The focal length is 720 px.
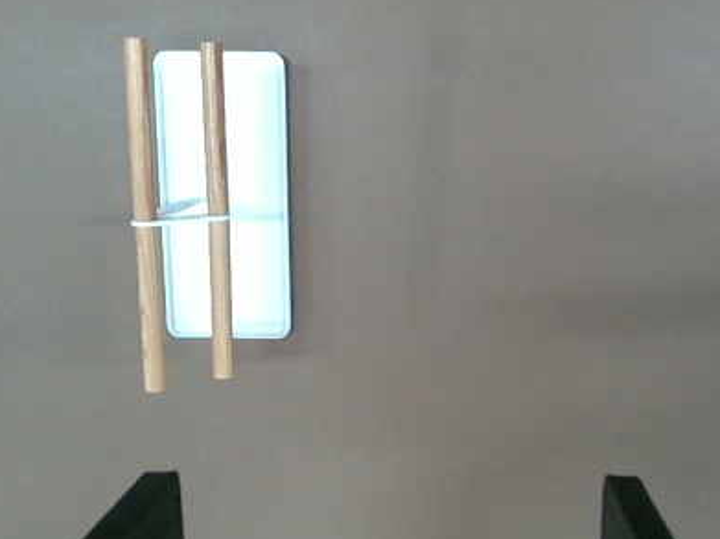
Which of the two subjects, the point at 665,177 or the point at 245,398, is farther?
the point at 245,398

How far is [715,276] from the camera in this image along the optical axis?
0.590 metres

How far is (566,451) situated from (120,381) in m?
0.404

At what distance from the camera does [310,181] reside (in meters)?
0.609

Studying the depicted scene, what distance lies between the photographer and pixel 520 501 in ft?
2.126

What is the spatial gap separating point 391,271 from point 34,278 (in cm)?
31.1

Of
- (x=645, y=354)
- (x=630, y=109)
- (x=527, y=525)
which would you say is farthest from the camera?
(x=527, y=525)

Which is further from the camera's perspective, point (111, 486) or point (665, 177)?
point (111, 486)

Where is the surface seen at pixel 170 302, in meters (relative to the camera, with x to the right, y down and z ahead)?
(-0.161, 0.028, 0.634)

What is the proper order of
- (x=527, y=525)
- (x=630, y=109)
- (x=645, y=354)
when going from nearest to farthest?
(x=630, y=109)
(x=645, y=354)
(x=527, y=525)

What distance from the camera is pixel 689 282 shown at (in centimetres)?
59.3

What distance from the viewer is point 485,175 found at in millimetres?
593

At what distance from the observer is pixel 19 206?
0.639 metres

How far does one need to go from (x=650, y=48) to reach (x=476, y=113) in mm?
153

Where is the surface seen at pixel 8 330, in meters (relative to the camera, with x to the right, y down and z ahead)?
(-0.307, 0.053, 0.662)

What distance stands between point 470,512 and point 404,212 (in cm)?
28.4

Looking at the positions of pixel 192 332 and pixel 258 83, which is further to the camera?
pixel 192 332

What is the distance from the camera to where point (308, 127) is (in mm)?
600

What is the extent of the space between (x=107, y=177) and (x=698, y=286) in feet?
1.692

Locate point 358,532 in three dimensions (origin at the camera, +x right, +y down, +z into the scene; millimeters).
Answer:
(0, 243, 669)

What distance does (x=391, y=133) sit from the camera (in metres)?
0.594

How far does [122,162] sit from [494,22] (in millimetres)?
332

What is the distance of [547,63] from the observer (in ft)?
1.871
